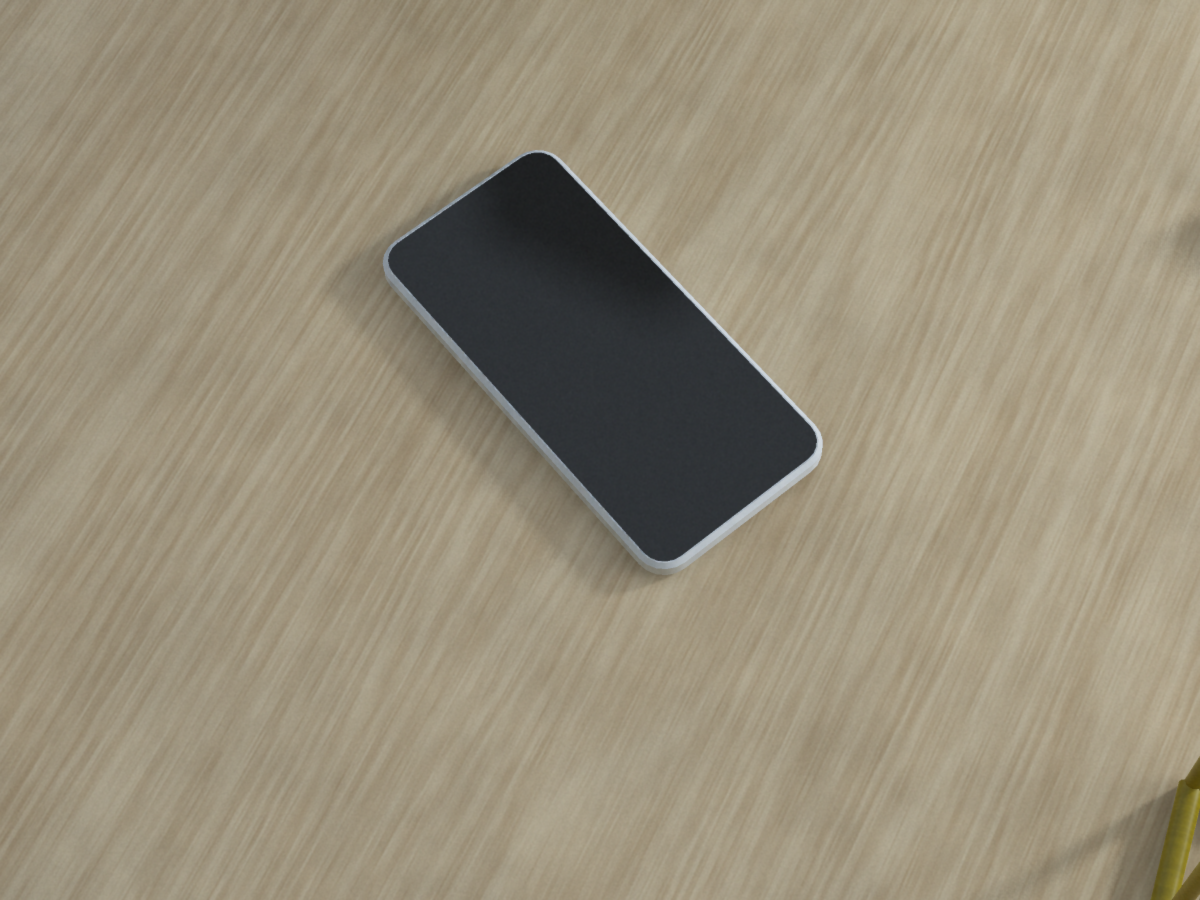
The camera depth at the point at (692, 25) is 873 mm.
The distance between the lens and the phone @ (603, 361) is 804 mm.
From the lens, the point at (558, 301) is about 815 mm away.
